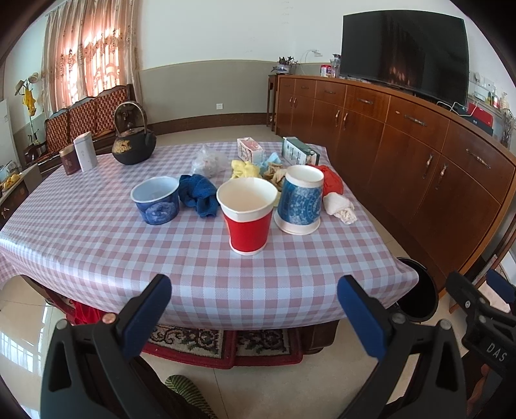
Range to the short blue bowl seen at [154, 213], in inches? 11.0 in.
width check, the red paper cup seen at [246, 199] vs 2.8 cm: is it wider Yes.
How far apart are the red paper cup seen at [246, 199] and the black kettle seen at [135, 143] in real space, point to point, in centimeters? 44.3 cm.
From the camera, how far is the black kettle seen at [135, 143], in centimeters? 45.2 cm.
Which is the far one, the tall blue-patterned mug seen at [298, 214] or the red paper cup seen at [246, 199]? The tall blue-patterned mug.
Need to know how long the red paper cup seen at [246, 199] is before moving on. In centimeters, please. 9.4 cm.
